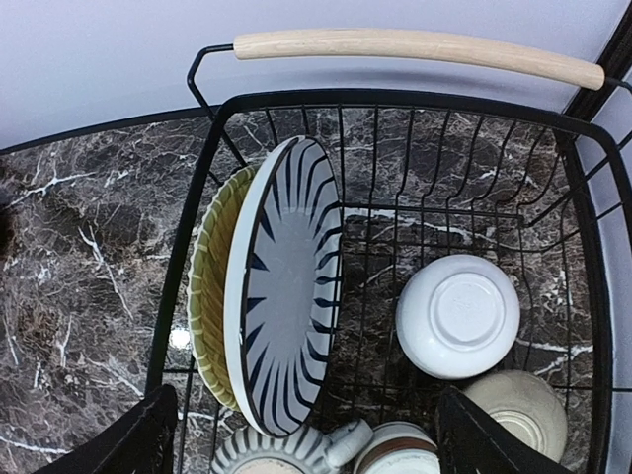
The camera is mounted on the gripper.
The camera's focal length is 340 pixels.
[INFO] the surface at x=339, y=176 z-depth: 14.4 in.
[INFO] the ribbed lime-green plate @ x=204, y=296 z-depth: 6.5 in.
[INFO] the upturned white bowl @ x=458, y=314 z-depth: 9.0 in.
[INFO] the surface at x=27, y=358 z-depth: 13.5 in.
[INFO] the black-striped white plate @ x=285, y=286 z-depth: 8.6 in.
